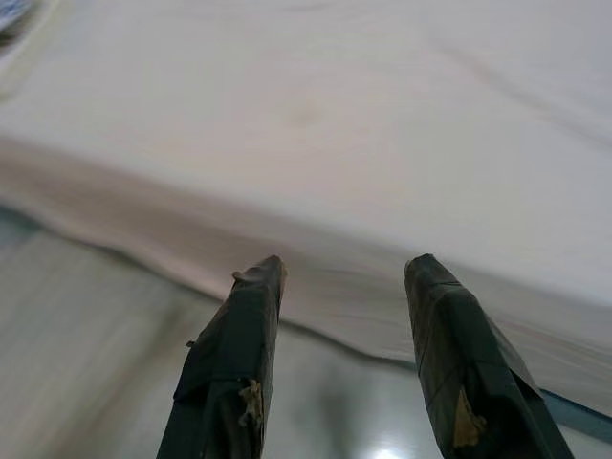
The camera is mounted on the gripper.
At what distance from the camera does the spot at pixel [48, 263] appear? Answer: 88.1 centimeters
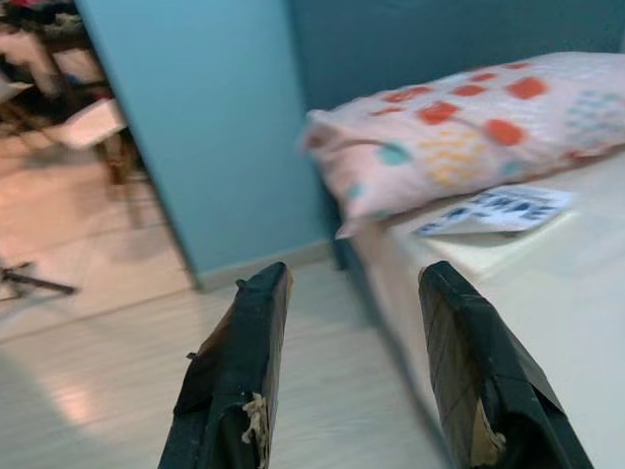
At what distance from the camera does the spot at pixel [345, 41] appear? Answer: 89.7 centimeters
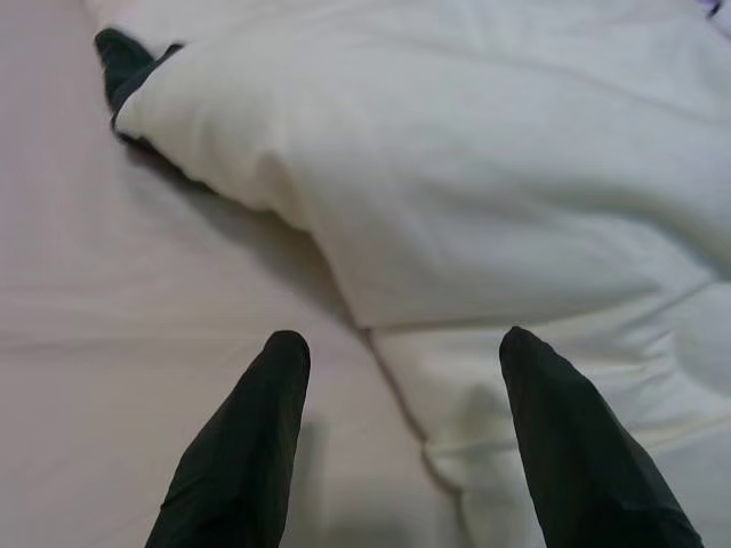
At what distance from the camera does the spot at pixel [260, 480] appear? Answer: 6.8 centimeters
